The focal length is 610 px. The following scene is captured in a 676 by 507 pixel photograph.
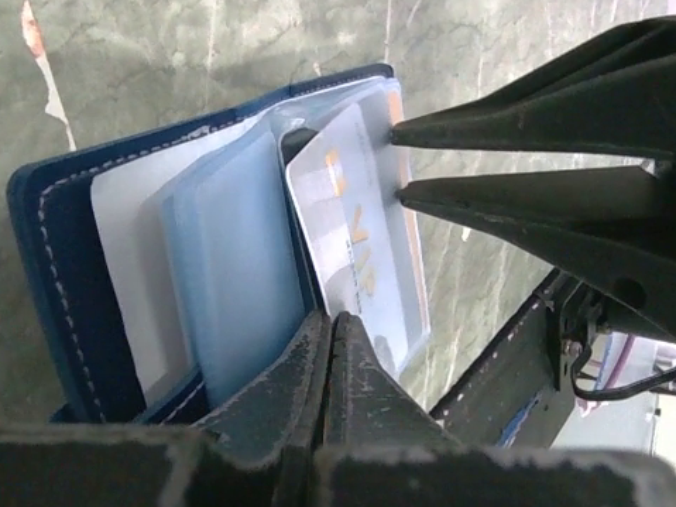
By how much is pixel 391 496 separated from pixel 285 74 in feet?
0.533

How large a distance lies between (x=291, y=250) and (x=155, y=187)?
36 mm

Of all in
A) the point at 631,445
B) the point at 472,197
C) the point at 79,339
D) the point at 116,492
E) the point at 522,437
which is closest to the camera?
the point at 116,492

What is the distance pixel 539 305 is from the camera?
37.8cm

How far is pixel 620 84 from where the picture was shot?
12.3 cm

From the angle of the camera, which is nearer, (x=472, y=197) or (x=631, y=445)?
(x=472, y=197)

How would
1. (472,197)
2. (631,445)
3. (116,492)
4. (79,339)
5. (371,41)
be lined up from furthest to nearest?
(631,445) > (371,41) > (472,197) > (79,339) > (116,492)

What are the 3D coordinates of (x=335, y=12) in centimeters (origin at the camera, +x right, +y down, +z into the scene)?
(-0.1, -7.6, 19.3)

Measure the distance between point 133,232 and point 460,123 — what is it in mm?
94

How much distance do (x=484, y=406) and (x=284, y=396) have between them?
261 millimetres

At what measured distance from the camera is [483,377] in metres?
0.325

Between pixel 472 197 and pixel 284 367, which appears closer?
pixel 284 367

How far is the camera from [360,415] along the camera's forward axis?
84 millimetres

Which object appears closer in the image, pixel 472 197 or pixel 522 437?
pixel 472 197

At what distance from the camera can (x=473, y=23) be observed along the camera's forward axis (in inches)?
10.38

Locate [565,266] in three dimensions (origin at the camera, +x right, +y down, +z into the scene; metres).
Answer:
(0.058, 0.003, 0.153)

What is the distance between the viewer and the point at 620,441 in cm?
64.6

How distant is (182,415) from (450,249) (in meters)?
0.185

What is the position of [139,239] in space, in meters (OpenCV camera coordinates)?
(-0.034, -0.002, 0.107)

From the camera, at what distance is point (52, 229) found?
0.095 meters

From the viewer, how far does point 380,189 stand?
0.581 ft

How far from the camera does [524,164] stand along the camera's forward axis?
1.087ft

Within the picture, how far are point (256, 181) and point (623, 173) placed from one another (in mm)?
113
